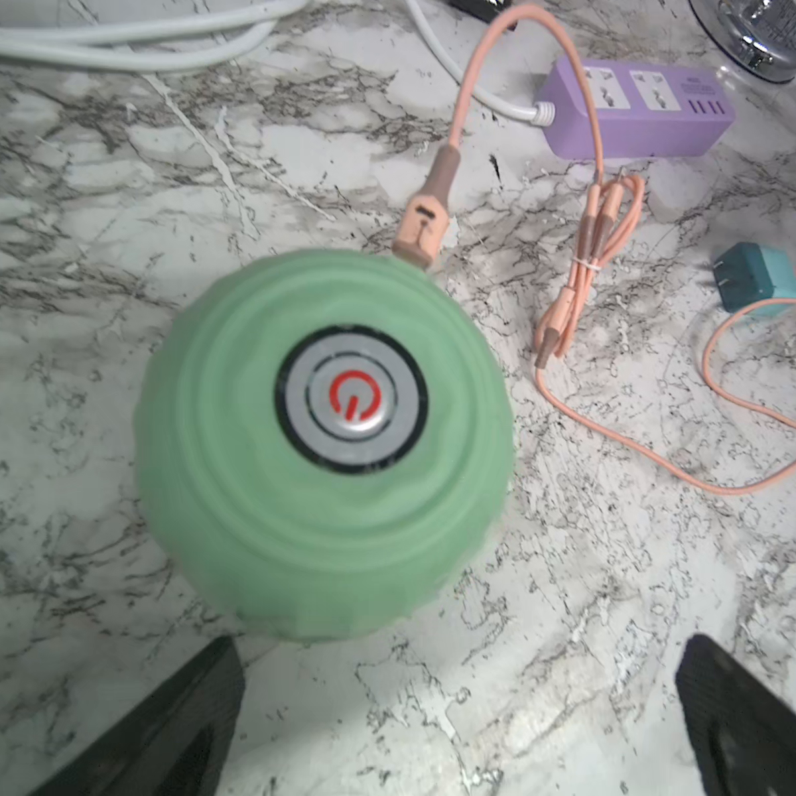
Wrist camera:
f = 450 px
> Should the end effector go left or right so it's aligned with the teal charger cube at pixel x=753, y=272?
right
> Right or left: which way to slide the gripper toward the purple power strip at pixel x=665, y=111?
right
> how far forward must the claw go to be level with the purple power strip at pixel x=665, y=111
roughly 29.4 cm
